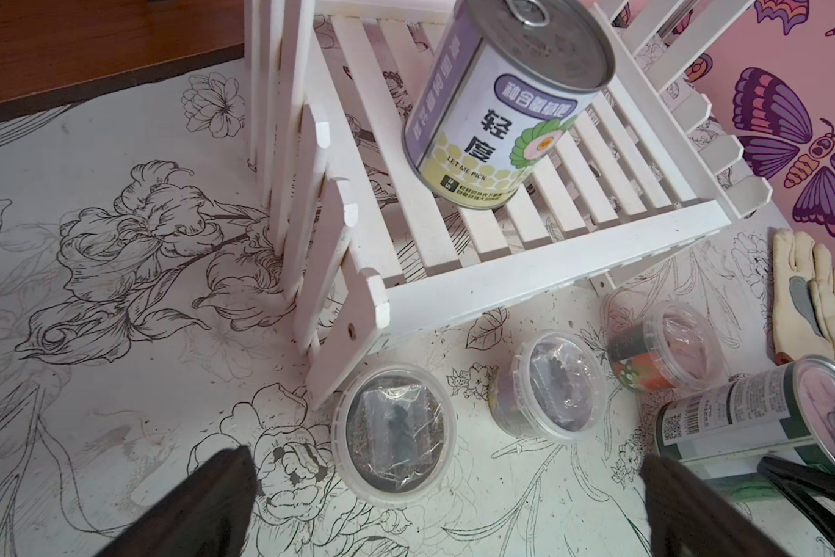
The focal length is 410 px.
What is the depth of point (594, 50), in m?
0.183
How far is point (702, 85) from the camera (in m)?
0.758
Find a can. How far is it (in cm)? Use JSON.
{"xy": [522, 69], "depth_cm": 15.6}
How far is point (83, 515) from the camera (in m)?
0.210
